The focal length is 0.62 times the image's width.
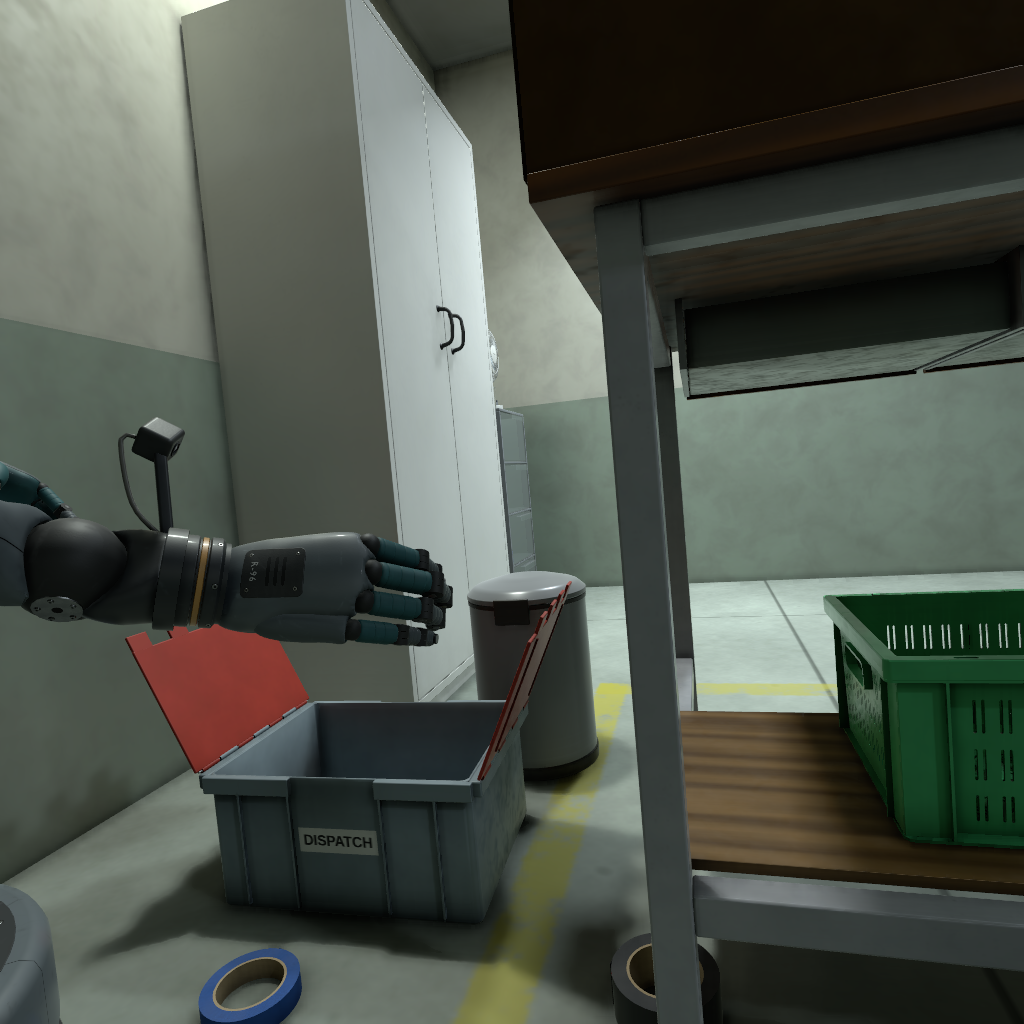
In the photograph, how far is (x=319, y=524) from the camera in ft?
5.287

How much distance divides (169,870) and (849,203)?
1.302 meters

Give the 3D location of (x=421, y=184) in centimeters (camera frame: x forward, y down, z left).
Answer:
(185.6, -93.4, 25.8)

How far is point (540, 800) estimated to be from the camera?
1.193 metres

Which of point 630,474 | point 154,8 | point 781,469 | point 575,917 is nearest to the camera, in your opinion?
point 630,474

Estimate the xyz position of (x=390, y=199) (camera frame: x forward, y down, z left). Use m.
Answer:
(1.648, -0.791, 0.308)

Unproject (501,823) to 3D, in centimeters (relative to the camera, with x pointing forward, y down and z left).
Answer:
(99.2, 47.5, 1.6)

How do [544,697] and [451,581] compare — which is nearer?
[544,697]

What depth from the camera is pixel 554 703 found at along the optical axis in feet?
4.146

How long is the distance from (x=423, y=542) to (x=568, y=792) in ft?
2.416

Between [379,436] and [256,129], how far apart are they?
2.645ft

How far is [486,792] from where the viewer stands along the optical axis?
0.930m

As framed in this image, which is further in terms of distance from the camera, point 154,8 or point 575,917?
point 154,8

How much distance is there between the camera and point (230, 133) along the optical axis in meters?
1.596

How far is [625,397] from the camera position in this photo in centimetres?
57.3

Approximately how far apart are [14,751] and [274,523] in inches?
27.66

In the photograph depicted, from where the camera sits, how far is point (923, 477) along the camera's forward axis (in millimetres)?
2873

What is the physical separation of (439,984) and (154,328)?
4.590 feet

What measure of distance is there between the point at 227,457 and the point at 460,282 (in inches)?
37.24

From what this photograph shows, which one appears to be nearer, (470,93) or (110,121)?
(110,121)

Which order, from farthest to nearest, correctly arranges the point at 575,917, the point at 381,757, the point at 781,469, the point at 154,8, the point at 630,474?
1. the point at 781,469
2. the point at 154,8
3. the point at 381,757
4. the point at 575,917
5. the point at 630,474

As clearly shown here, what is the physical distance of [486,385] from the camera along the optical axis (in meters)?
2.315

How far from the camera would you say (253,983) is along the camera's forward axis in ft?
2.638
